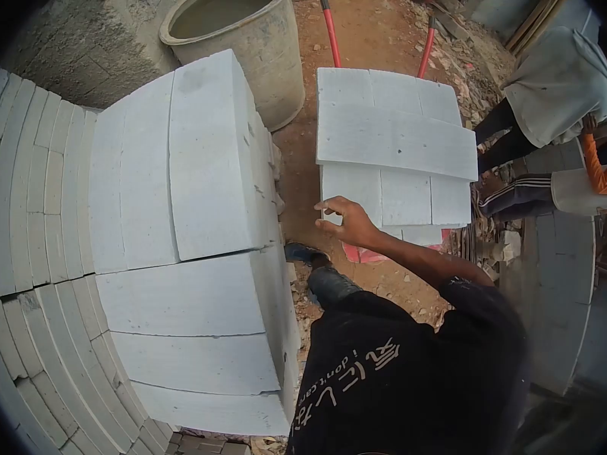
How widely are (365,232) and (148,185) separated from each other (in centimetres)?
56.2

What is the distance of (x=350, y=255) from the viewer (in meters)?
0.924

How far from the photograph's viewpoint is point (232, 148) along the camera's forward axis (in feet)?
1.678

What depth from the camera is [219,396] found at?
1.733 feet

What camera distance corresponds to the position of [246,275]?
511 millimetres

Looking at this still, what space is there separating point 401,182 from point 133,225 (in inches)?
33.41

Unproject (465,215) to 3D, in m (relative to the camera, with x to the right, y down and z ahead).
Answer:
(0.629, -0.050, 0.748)

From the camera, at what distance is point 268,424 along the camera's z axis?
1.717 ft

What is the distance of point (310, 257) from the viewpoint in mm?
1304

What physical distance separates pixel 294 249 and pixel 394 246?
3.083 feet

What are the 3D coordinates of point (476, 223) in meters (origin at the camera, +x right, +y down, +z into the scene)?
(1.250, -0.040, 1.345)

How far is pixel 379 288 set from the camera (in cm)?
140.5

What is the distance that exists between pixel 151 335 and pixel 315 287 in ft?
1.923

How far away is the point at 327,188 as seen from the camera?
732 millimetres

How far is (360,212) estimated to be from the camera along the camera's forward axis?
0.445 metres

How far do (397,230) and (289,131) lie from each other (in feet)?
2.934

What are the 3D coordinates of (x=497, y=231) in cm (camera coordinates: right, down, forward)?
(154.1, 2.0, 137.7)
